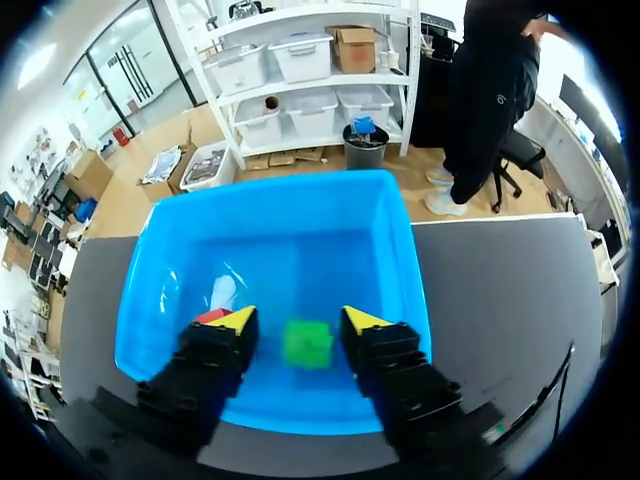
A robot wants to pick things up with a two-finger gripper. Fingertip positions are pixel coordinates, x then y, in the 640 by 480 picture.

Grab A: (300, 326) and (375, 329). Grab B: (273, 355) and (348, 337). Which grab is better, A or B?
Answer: B

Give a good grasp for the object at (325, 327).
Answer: [[275, 342], [346, 345]]

